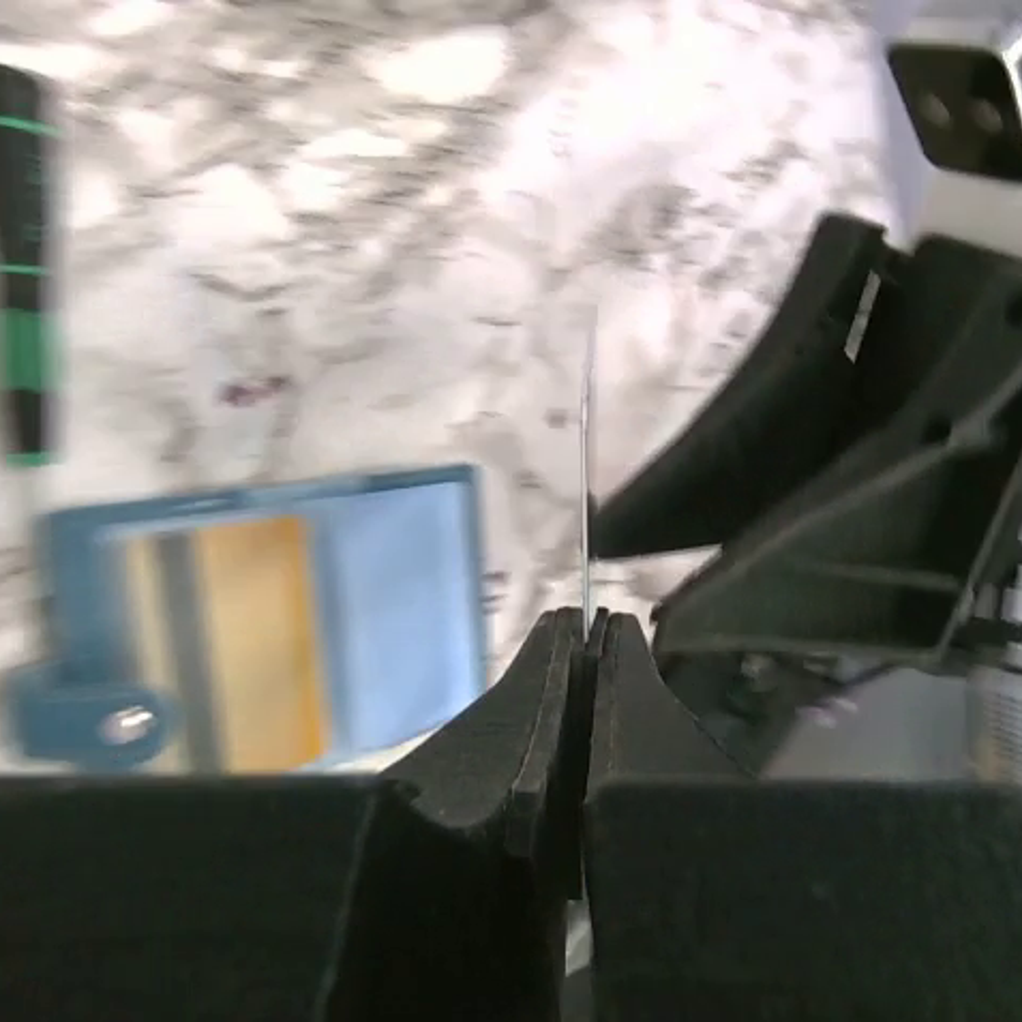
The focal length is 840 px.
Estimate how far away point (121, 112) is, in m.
0.237
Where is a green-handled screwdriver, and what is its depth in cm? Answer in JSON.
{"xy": [16, 133], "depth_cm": 21.5}
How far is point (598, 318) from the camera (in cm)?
41.0
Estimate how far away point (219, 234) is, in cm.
26.2
